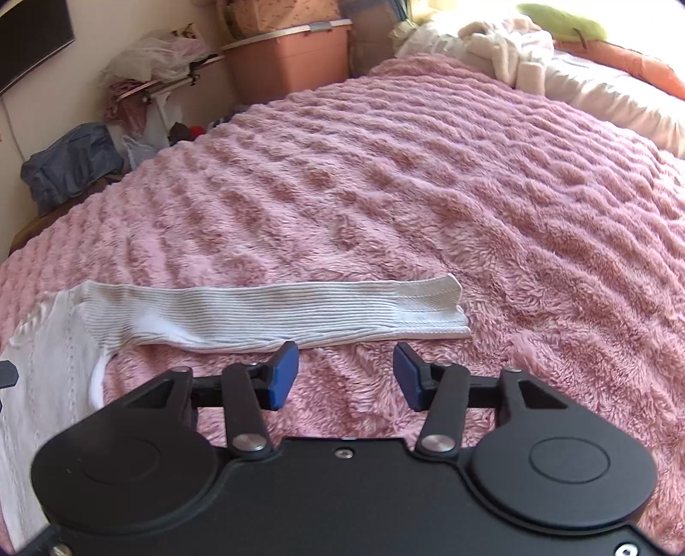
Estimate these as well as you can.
Query: What's the distance to the spot at pixel column 574, row 366 from the camera position? Tell me briefly.
Result: The spot at pixel column 574, row 366 sits about 22.8 centimetres away.
Query: Checking: how far is the spot at pixel column 614, row 313 from my camera right now? Tell me briefly.
Result: Somewhere near 24.9 centimetres.
Query: Report the depth value at the spot at pixel column 354, row 352. Tell me briefly.
Result: It's about 28.6 centimetres away.
Query: Of the two, the spot at pixel column 593, row 250 and the spot at pixel column 363, row 12, which is closest to the camera? Tell me briefly.
Result: Going with the spot at pixel column 593, row 250.
Query: the camera and the spot at pixel column 584, row 359 less than 18 centimetres apart?
Result: No
